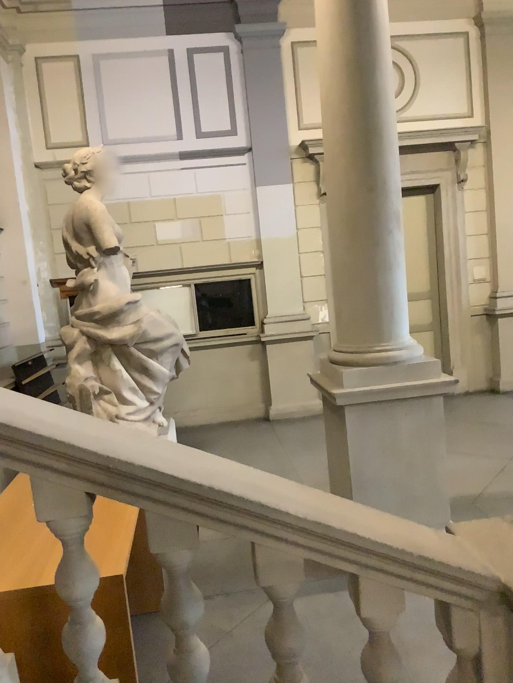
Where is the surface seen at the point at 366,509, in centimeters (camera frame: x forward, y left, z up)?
(161, -31, -48)

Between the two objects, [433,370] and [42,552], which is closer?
[42,552]

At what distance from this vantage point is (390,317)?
4059 millimetres

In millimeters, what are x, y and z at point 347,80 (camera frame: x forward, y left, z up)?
(3875, -612, 1772)

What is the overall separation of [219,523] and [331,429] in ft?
8.55

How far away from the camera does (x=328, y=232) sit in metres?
4.04

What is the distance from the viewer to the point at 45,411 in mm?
1497

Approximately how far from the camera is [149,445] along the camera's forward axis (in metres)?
1.52

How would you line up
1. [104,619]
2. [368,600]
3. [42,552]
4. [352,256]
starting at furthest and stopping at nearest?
[352,256] > [42,552] > [104,619] > [368,600]

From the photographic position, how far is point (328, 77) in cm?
390

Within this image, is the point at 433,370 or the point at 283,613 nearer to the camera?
the point at 283,613

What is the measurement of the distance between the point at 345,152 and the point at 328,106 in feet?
1.08

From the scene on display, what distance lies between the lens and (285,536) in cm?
149

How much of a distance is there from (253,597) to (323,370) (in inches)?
63.2

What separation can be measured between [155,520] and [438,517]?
325 centimetres

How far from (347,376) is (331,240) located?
3.19 feet

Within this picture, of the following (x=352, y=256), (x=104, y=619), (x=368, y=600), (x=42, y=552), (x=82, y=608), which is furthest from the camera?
(x=352, y=256)

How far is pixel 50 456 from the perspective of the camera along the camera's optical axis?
1.38 metres

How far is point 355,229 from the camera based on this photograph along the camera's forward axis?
4016 millimetres

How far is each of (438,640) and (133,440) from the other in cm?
205

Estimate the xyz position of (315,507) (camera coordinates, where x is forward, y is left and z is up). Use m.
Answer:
(1.51, -0.15, -0.45)

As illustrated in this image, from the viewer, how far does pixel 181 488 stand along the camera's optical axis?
55.3 inches

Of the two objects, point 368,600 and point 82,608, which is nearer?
point 82,608
